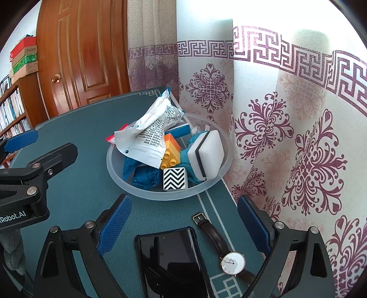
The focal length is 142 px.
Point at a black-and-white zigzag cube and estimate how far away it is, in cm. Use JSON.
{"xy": [174, 179], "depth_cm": 18.6}
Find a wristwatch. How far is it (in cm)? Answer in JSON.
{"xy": [231, 261], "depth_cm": 12.6}
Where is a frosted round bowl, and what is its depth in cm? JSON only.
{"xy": [119, 176], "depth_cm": 19.2}
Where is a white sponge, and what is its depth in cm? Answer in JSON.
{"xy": [206, 153], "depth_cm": 16.4}
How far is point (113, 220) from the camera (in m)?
0.077
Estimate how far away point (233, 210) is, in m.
0.184
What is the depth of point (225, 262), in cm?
12.6
